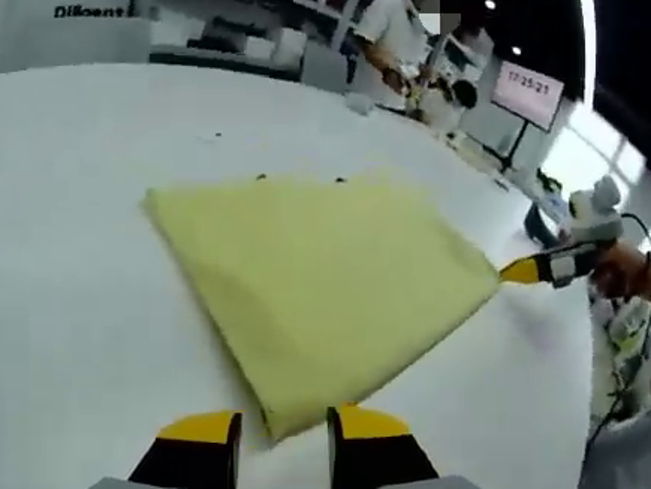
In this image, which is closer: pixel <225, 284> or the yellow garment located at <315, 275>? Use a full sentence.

In this photo, of pixel <225, 284> and the yellow garment located at <315, 275>, the one closer to the camera is pixel <225, 284>.

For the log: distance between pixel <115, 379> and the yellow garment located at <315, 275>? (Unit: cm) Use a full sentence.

The segment joining pixel <115, 379> and the yellow garment located at <315, 275> has a length of 15.1 centimeters.

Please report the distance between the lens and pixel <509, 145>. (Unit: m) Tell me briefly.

Pixel <509, 145> sits 1.874 meters from the camera.

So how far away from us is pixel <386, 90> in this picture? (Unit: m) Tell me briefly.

The depth of pixel <386, 90> is 1.491 meters.

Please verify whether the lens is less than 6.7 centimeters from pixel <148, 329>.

No.

